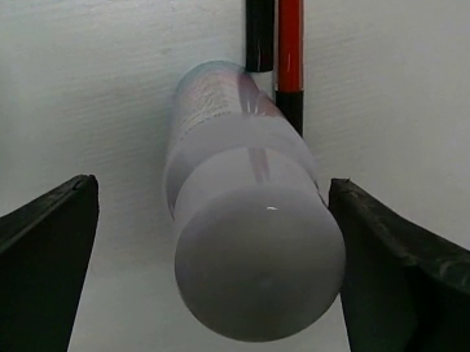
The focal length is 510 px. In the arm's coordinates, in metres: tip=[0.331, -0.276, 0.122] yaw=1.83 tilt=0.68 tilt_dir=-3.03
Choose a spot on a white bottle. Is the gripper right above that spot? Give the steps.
White bottle: pixel (259, 249)
Going straight down, the gripper lands at: (210, 188)
Error right in the picture: about 0.006 m
Error up in the picture: about 0.004 m
Picture right, in the arm's axes = (cos(yaw), sin(yaw)) = (cos(1.83), sin(1.83)) = (-0.256, 0.967)
Picture up, in the arm's axes = (-sin(yaw), cos(yaw)) = (-0.967, -0.256)
Move = error right * picture right + error up * picture up = 0.006 * (-0.256, 0.967) + 0.004 * (-0.967, -0.256) = (-0.005, 0.005) m
Target = tip + move = (0.331, -0.276) + (-0.005, 0.005) = (0.326, -0.271) m
Length of the move = sqrt((-0.005)^2 + 0.005^2) = 0.007 m
Lined up (within 0.02 m)? 0.007 < 0.02, so yes
